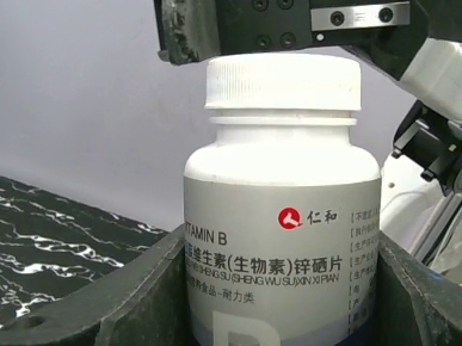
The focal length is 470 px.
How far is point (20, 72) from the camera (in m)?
0.695
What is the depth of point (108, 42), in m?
0.678
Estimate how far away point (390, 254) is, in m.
0.118
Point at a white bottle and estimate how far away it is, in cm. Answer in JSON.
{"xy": [284, 197], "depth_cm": 9.8}
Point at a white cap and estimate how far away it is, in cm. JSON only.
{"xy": [260, 80], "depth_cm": 10.1}
